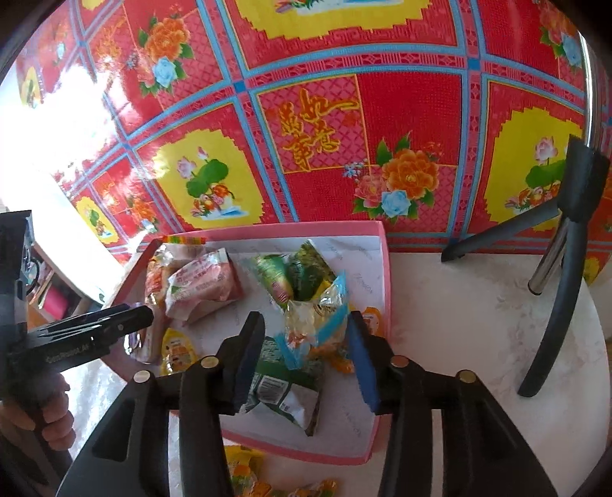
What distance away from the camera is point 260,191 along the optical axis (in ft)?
0.618

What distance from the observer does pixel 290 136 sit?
0.145m

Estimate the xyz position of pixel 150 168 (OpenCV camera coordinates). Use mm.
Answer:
(-160, -88, 187)

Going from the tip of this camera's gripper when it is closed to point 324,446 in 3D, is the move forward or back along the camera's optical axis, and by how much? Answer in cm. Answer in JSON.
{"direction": "back", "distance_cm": 2.2}

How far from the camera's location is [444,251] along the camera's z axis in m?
0.179

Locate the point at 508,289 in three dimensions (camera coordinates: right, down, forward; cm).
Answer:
(16.8, 2.9, 14.2)

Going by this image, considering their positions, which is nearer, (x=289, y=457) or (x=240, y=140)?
(x=289, y=457)

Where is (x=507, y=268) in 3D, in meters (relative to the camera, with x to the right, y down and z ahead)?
(0.181, 0.011, 0.155)

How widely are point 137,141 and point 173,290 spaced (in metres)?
0.149

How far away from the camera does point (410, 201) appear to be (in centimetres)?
16.2

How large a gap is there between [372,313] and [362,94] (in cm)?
13.8

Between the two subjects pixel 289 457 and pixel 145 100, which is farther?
pixel 145 100

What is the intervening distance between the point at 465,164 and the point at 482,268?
9.5cm

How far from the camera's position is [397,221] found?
179mm

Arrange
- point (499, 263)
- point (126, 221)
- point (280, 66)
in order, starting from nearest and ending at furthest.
point (280, 66), point (499, 263), point (126, 221)

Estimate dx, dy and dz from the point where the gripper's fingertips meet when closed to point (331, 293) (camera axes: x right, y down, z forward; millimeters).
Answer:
(12, -15, 0)

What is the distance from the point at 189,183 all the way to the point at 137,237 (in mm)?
180

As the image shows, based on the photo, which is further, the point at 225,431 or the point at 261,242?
the point at 261,242

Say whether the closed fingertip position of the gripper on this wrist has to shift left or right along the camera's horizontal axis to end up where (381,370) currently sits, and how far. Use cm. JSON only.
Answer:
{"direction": "right", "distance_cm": 2.4}

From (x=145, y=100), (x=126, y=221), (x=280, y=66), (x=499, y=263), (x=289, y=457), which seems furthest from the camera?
(x=126, y=221)

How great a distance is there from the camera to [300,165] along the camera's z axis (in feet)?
0.531

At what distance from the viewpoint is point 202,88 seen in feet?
0.401

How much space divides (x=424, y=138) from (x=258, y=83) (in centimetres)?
11.2

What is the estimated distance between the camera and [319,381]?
0.125 m

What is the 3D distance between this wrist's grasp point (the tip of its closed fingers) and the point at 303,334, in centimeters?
1.3

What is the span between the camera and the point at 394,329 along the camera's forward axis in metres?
0.154

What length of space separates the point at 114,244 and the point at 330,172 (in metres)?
0.410
